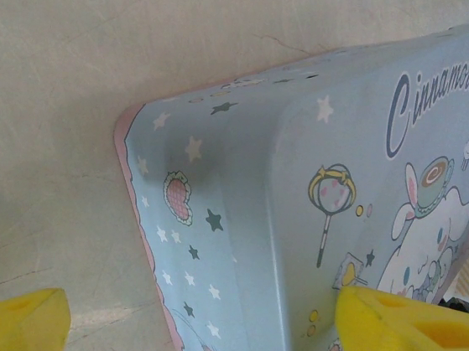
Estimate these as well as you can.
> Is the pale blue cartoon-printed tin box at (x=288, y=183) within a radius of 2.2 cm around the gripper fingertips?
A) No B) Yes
A)
